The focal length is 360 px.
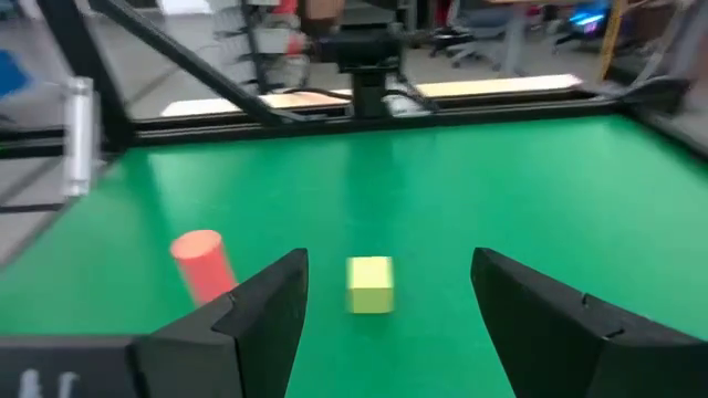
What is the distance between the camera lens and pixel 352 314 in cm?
26.4

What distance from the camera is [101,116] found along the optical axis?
0.470 meters

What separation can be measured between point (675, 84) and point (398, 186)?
1.381ft

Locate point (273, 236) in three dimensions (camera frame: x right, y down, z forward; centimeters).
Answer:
(-7.9, 3.3, 33.8)

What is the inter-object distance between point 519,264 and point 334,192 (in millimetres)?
307

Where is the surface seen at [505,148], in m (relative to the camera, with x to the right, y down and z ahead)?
(0.185, -0.066, 0.446)

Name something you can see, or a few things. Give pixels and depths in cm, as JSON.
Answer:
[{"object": "cube", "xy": [370, 284], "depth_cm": 25.1}]

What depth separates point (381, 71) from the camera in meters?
0.464

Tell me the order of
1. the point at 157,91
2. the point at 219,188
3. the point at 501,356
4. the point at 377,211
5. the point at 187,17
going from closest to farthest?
the point at 501,356 < the point at 377,211 < the point at 219,188 < the point at 157,91 < the point at 187,17

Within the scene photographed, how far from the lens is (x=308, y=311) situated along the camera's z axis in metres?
0.269

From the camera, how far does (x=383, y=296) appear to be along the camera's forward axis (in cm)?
25.3

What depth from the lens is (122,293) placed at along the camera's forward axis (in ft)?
0.954

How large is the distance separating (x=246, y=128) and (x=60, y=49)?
0.226m

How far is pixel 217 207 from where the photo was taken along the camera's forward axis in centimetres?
38.1

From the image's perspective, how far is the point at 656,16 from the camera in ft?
9.196

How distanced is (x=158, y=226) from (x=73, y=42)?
0.850 feet

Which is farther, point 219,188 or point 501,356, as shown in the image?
point 219,188

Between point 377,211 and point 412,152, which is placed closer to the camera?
point 377,211
